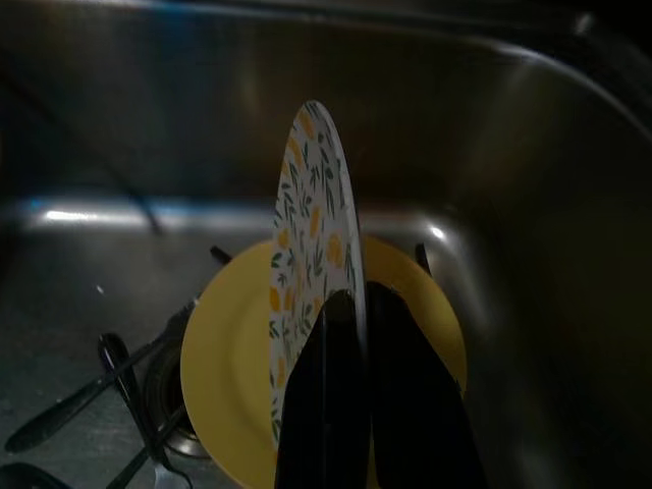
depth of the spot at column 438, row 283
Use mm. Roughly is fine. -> 353 mm.
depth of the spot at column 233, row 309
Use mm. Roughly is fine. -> 320 mm.
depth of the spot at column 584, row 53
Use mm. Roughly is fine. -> 257 mm.
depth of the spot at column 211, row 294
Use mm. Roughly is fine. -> 322 mm.
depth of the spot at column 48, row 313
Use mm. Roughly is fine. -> 318 mm.
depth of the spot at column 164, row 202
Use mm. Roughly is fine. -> 353 mm.
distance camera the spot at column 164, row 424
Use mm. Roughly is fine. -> 283 mm.
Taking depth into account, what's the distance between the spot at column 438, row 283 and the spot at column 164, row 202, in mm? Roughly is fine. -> 245 mm.
